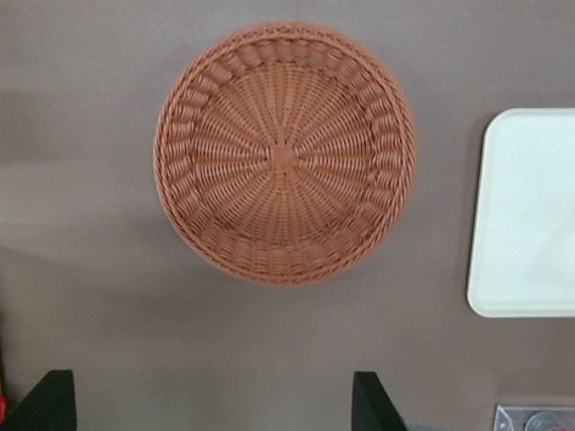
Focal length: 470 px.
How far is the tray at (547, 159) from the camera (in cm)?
60.9
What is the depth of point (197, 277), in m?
0.622
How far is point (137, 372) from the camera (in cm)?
65.8
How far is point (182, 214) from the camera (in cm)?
55.6
